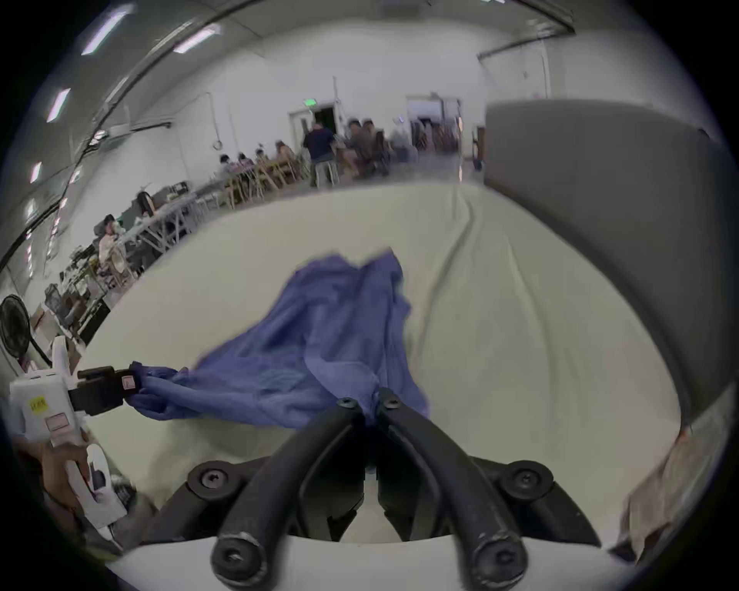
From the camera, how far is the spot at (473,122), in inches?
194.6 in
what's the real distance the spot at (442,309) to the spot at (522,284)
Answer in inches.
8.1 in
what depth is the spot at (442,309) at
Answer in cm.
37.4 cm
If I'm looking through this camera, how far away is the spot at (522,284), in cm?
39.7 cm
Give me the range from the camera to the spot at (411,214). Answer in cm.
74.3 cm
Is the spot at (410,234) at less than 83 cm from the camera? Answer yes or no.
yes
